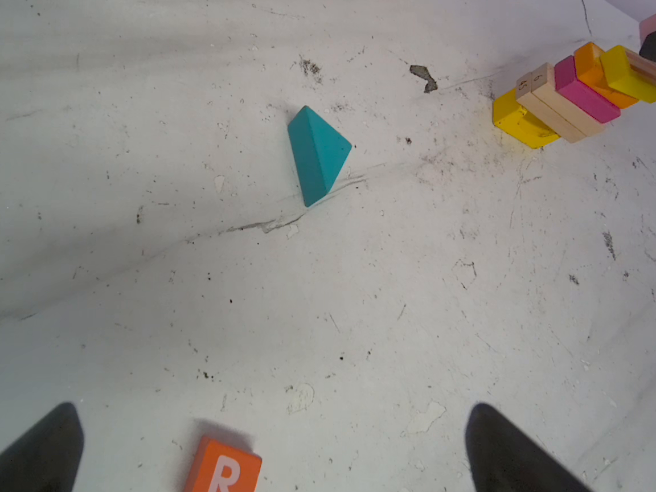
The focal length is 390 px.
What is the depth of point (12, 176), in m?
0.199
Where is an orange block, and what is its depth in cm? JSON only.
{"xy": [590, 58], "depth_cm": 30.7}
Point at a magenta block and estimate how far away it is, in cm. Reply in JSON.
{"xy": [585, 95], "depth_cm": 32.1}
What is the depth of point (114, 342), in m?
0.195
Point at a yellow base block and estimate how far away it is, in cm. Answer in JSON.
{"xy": [516, 121], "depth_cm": 36.5}
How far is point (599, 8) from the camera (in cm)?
56.2
